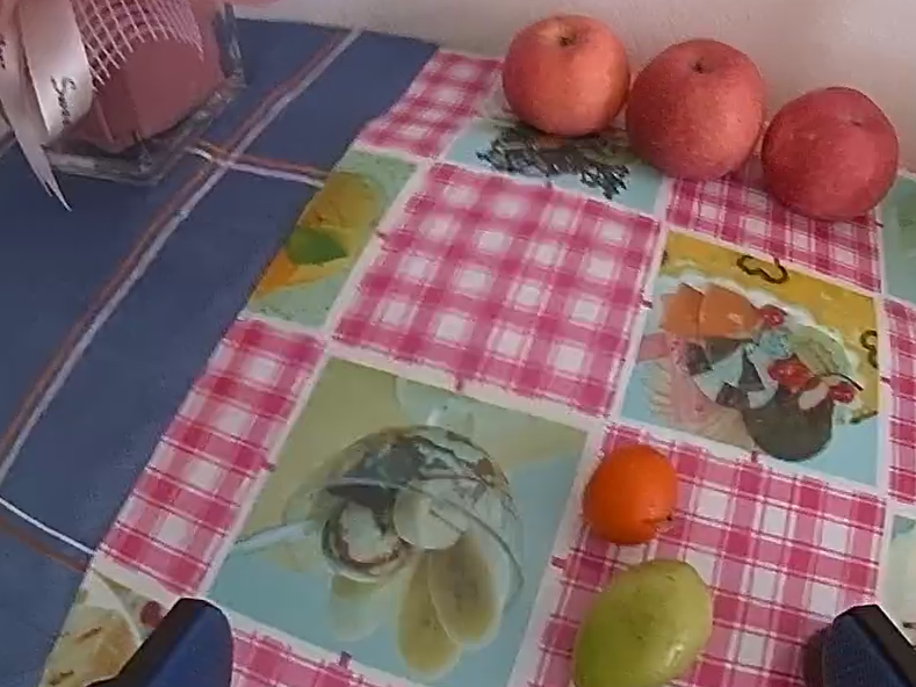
Question: If rows were numbered upward starting from the bottom edge, which of the green mango at (640, 629) or the orange at (629, 493) would be in a higher-numbered row?
Answer: the orange

Question: If paint floods the photo upward from the bottom, does the green mango at (640, 629) stay clear of it longer than the orange at (629, 493)?
Answer: no

